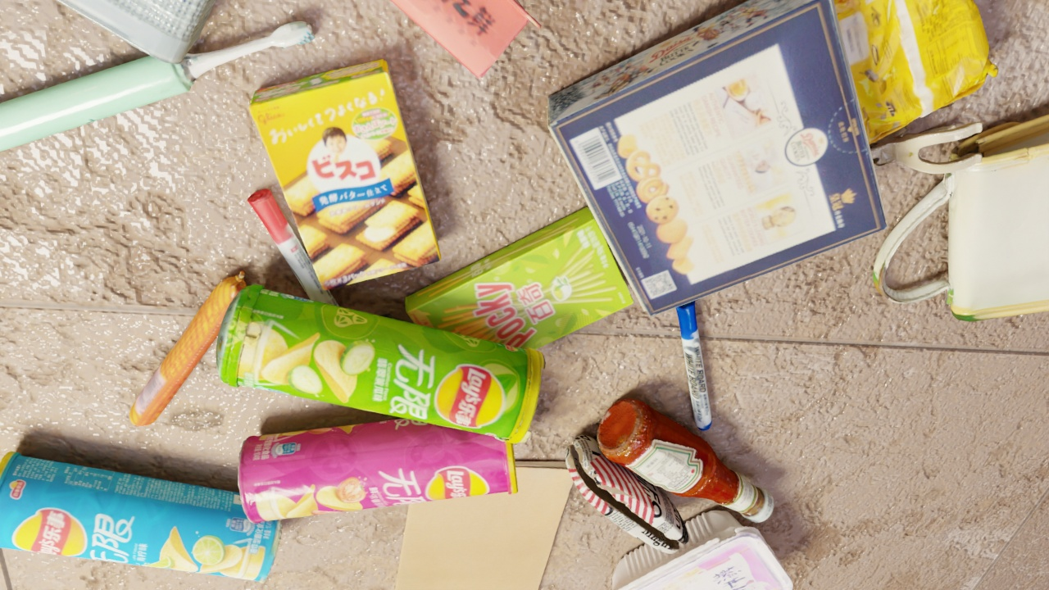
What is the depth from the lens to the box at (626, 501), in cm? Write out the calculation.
Edge pixels: (567, 449), (687, 541)
True span across the view: about 13.9 cm
Span in the image = sqrt((687 - 567)^2 + (541 - 449)^2) = 151 px
Focal length: about 750 px
Depth = focal length * true span / span in the image = 750 * 13.9 / 151 = 69.0 cm
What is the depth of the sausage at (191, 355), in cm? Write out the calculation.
Edge pixels: (244, 272), (135, 425)
True span across the view: about 13.9 cm
Span in the image = sqrt((244 - 135)^2 + (425 - 272)^2) = 188 px
Depth = focal length * true span / span in the image = 750 * 13.9 / 188 = 55.5 cm
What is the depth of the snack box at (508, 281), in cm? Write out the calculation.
Edge pixels: (413, 321), (600, 228)
True span across the view: about 16.1 cm
Span in the image = sqrt((600 - 413)^2 + (321 - 228)^2) = 209 px
Depth = focal length * true span / span in the image = 750 * 16.1 / 209 = 57.8 cm
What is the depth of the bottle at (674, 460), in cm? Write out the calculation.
Edge pixels: (603, 417), (772, 513)
True span across the view: about 17.9 cm
Span in the image = sqrt((772 - 603)^2 + (513 - 417)^2) = 194 px
Depth = focal length * true span / span in the image = 750 * 17.9 / 194 = 69.2 cm
